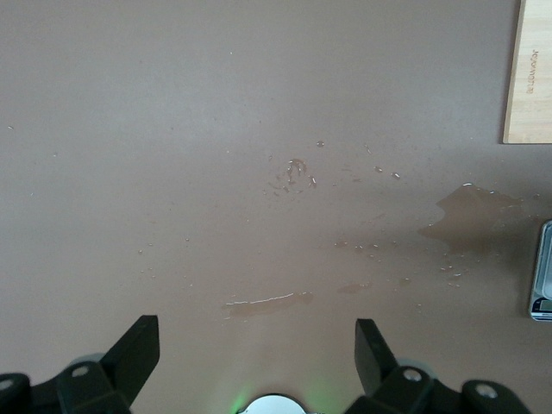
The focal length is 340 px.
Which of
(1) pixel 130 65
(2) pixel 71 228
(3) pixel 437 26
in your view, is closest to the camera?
(3) pixel 437 26

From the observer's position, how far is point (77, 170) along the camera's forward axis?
657 mm

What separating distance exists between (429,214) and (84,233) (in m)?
0.689

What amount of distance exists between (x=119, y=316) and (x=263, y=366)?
33.0 cm

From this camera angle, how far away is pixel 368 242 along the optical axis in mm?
655

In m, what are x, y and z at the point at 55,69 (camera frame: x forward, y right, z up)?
(0.620, -0.417, 0.264)

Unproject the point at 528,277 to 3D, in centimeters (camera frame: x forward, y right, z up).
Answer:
(65.2, 49.1, -13.1)

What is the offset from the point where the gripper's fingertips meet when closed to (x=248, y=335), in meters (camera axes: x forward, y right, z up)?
(0.546, -0.053, -0.203)

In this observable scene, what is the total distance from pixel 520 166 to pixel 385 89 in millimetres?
289

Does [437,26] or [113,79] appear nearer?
[437,26]

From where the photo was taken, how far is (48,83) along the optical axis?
625 mm

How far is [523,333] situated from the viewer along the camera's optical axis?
67.6 centimetres

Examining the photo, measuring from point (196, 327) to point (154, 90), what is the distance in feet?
1.595

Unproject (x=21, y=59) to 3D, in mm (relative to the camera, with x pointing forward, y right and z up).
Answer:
(619, -479, 281)

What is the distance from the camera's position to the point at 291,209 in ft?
2.132

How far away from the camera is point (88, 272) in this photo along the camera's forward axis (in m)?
0.701

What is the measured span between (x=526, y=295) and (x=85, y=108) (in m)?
0.935

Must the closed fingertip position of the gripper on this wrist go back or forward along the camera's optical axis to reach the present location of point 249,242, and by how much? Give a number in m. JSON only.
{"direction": "forward", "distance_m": 0.504}

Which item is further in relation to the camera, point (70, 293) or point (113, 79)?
point (70, 293)

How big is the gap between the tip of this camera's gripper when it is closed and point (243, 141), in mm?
505

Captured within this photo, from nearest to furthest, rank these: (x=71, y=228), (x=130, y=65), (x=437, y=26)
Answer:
(x=437, y=26), (x=130, y=65), (x=71, y=228)

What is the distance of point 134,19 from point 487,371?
0.982 metres

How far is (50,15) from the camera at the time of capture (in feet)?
1.972

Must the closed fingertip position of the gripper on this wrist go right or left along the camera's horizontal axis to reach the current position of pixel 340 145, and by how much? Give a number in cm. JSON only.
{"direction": "right", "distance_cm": 12.4}

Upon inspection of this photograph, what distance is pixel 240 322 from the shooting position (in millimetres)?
706

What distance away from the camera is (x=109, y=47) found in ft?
1.990

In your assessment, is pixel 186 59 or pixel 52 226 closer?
pixel 186 59
